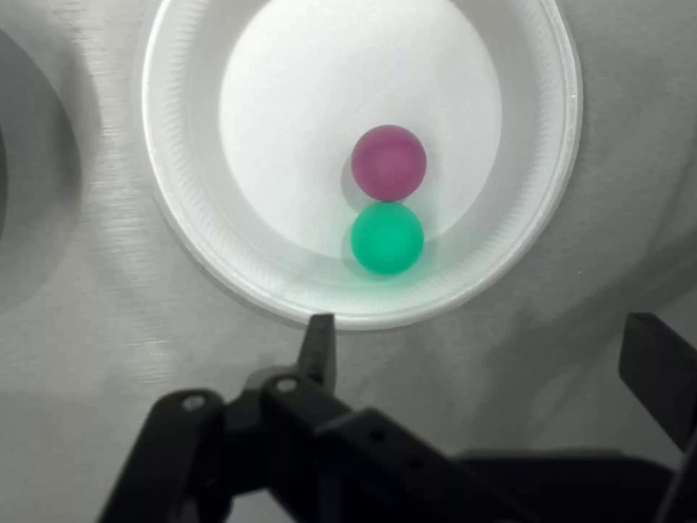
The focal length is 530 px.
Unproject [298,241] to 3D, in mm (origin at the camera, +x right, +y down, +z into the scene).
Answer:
(-28, -11, 308)

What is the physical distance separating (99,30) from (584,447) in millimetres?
379

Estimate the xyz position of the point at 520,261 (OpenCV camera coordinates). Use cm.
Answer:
(10.3, 0.0, 31.4)

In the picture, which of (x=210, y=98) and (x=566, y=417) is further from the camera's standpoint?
(x=566, y=417)

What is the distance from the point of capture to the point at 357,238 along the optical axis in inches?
11.02

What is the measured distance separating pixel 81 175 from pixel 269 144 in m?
0.10

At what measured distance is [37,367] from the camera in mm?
324

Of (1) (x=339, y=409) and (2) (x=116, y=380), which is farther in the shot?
(2) (x=116, y=380)

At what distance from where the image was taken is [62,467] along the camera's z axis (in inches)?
13.45

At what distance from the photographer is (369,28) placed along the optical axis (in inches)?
11.05

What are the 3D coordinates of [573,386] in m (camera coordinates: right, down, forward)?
(0.144, 0.080, 0.335)

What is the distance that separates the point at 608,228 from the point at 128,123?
27.9 centimetres

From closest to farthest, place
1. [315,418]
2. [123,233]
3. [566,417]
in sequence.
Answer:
1. [315,418]
2. [123,233]
3. [566,417]

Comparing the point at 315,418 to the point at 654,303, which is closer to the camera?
the point at 315,418

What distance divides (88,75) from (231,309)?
14.6 centimetres

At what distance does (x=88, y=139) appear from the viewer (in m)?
0.29

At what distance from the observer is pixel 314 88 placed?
0.945 ft

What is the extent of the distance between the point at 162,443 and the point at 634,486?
0.08m

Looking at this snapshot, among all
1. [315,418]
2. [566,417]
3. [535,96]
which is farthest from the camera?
[566,417]

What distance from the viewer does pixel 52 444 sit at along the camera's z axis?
0.34 m

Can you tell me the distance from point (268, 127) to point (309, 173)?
0.107 ft

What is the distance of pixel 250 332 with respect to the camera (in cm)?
32.3

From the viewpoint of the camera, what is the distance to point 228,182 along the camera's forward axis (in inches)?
11.70
